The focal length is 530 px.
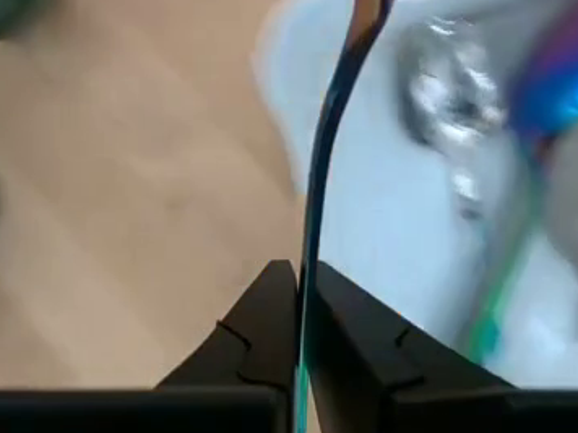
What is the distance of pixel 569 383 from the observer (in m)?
0.212

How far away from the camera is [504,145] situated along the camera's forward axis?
20.3cm

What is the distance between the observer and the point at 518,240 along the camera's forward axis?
0.675 feet

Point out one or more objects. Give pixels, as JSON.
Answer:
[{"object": "thin rainbow-coloured metal utensil", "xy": [338, 109]}]

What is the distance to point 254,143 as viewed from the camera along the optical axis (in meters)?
0.232

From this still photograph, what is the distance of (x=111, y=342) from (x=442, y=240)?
0.532ft

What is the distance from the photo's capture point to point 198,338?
24.8cm

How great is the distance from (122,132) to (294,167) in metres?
0.083

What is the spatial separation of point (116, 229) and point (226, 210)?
5.6cm

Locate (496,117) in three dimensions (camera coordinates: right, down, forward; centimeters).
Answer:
(7.8, -3.8, 20.5)

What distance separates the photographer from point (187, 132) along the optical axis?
23.6 cm

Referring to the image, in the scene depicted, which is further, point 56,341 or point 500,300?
point 56,341

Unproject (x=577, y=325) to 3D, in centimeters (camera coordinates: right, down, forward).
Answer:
(10.7, 4.1, 20.8)

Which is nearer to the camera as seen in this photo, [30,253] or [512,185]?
[512,185]

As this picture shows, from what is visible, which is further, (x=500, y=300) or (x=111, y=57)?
(x=111, y=57)

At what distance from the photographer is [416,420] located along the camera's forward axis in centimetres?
5.2

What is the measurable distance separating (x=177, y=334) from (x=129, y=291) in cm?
3.2

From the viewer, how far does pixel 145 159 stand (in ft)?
0.790
